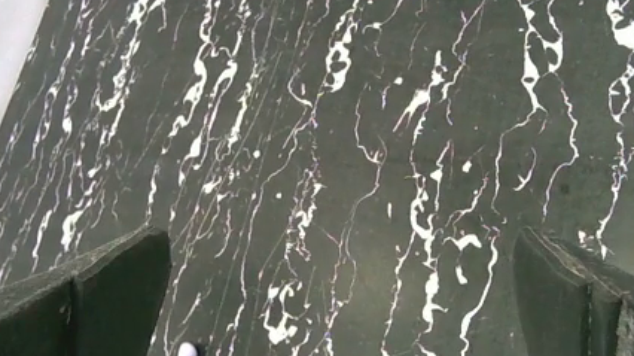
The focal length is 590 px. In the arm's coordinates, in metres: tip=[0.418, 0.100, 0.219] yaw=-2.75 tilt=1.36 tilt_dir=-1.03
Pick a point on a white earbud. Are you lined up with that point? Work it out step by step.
White earbud: at (186, 350)
Spot straight below the gripper: (566, 338)
Offset right in the image ≈ -0.279 m
Offset up in the image ≈ 0.016 m, after correcting for the viewing angle (in raw pixels, the point is below the landing spot)
Image right, in the arm's axes = (cos(yaw), sin(yaw)) = (cos(-2.75), sin(-2.75)) = (-0.924, -0.382)
Image up, in the arm's axes = (-sin(yaw), cos(yaw)) = (0.382, -0.924)
Move = offset right · image right + offset up · image up = -0.279 · (-0.924, -0.382) + 0.016 · (0.382, -0.924) = (0.264, 0.092) m
New position = tip + move = (0.418, 0.100) + (0.264, 0.092) = (0.682, 0.192) m
Length of the move = √(0.264² + 0.092²) = 0.280 m
Lined up (within 0.02 m)? 0.280 ≥ 0.02, so no
